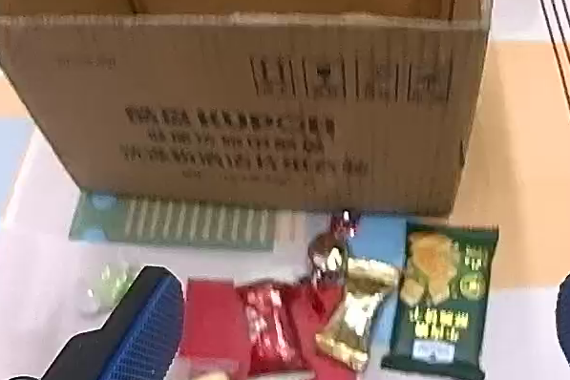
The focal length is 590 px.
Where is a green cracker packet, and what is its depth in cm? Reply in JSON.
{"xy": [444, 286], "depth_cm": 30.5}
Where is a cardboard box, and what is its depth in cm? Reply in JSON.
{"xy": [216, 28], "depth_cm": 22.5}
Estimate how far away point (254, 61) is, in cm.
23.8
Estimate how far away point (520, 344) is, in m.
0.295
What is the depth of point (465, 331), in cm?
28.8
